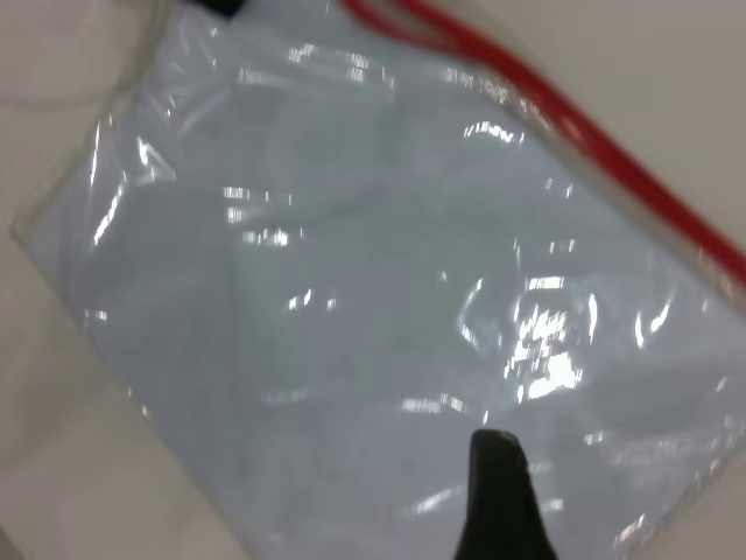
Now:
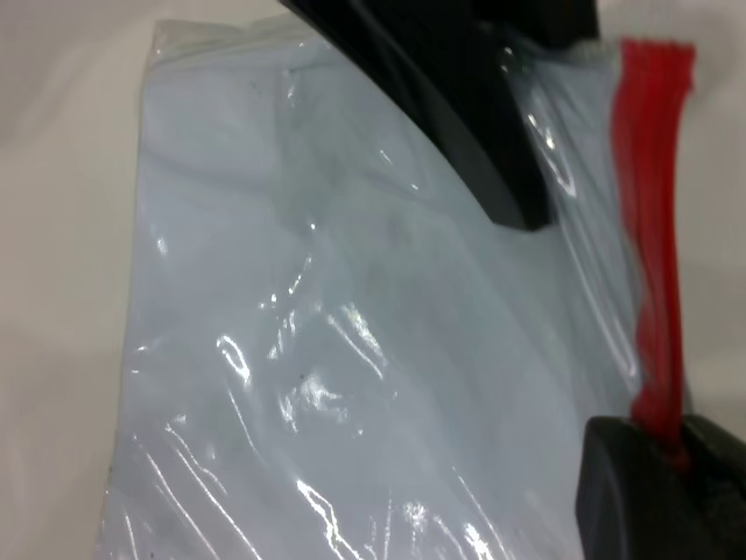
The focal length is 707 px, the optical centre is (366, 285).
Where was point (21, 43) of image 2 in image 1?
out of view
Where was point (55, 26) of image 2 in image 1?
out of view
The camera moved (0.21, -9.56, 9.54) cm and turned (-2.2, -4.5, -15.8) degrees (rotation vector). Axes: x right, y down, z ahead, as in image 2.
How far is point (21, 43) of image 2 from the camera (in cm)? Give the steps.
In image 1: out of view, so can't triangulate
Estimated depth ≈ 33.2 cm
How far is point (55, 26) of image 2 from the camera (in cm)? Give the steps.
In image 1: out of view, so can't triangulate
Estimated depth ≈ 32.8 cm
